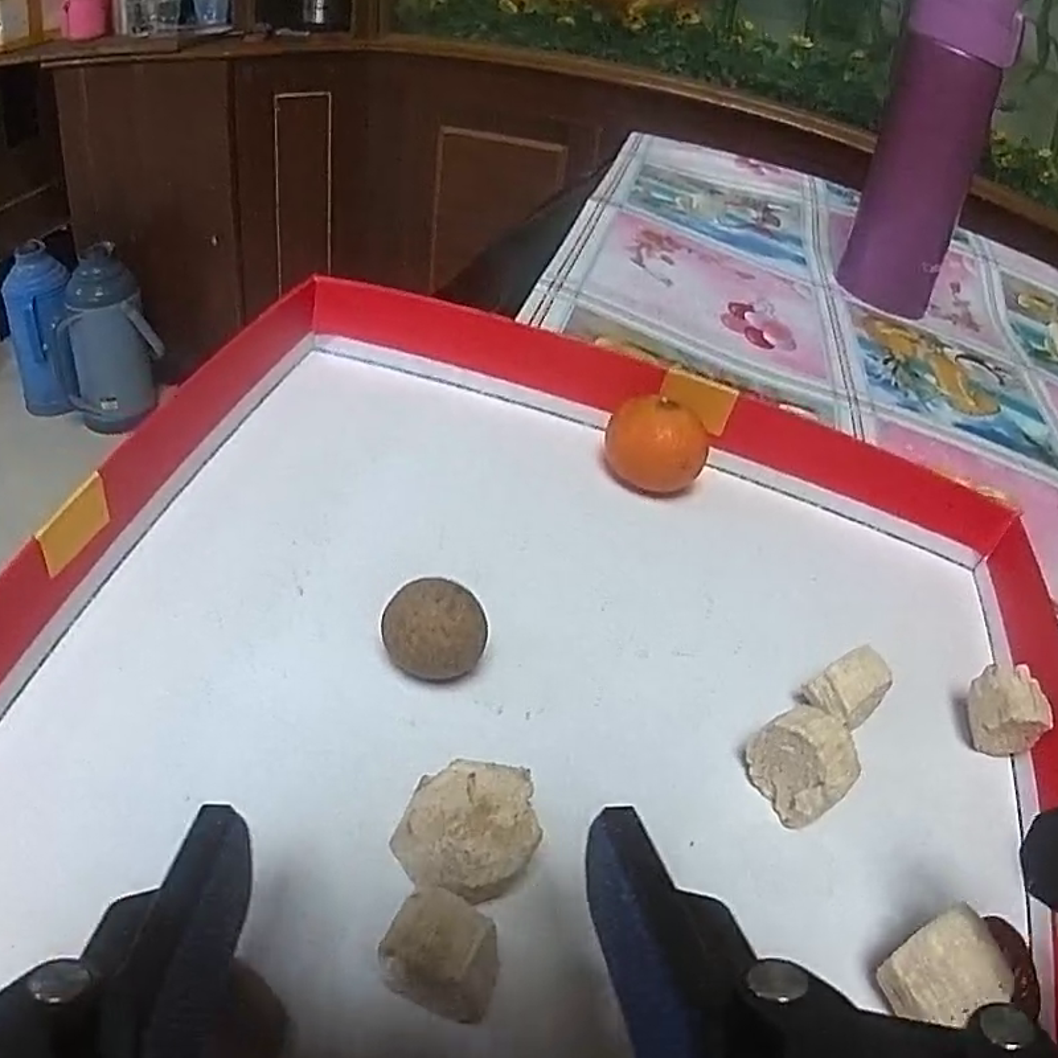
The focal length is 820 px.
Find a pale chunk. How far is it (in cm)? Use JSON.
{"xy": [467, 836], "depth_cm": 14.3}
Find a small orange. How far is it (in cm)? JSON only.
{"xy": [659, 447], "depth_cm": 23.0}
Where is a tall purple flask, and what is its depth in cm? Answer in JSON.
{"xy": [959, 42], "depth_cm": 28.6}
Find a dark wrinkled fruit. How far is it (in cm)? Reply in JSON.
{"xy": [1004, 931], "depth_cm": 13.9}
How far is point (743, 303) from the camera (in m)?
0.39
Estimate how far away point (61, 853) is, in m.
0.15
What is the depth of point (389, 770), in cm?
17.0
